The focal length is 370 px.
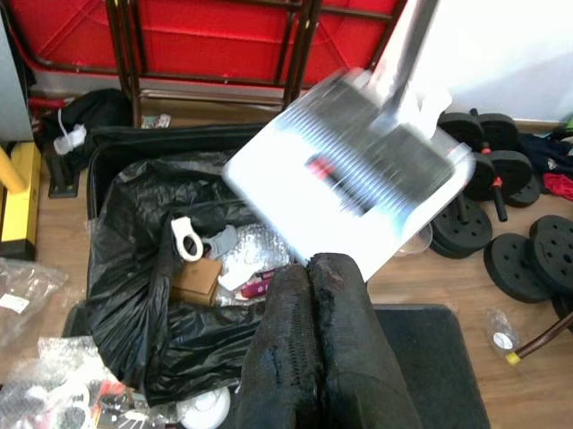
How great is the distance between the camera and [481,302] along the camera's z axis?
40.45 inches

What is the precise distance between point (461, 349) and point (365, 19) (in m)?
0.865

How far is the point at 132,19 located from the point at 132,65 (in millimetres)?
98

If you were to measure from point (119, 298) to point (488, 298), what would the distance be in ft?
3.169

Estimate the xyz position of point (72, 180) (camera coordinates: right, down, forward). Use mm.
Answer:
(-580, -92, 942)

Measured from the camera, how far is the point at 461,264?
1.083m

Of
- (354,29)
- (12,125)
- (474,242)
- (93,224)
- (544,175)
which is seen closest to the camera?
(93,224)

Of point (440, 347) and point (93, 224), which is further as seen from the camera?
point (440, 347)

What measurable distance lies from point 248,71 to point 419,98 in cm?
49.2

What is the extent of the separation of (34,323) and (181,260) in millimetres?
356

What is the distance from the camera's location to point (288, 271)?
0.308 feet

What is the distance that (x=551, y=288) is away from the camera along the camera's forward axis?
1.046 metres

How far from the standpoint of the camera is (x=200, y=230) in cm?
77.0

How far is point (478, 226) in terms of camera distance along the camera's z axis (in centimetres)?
107.7

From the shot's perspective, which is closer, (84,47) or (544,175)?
(84,47)

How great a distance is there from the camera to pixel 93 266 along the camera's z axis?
593mm

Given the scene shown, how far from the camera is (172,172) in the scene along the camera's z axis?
723 millimetres

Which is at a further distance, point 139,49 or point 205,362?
point 139,49

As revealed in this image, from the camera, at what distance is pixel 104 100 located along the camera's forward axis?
0.972m

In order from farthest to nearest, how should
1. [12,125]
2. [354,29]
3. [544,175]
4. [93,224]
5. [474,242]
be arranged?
1. [544,175]
2. [474,242]
3. [354,29]
4. [12,125]
5. [93,224]

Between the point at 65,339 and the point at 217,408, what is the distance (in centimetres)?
33.9

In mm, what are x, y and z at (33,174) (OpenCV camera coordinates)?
(-647, -101, 893)

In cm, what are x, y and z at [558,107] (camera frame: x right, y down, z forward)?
(99.5, -40.4, 135.9)
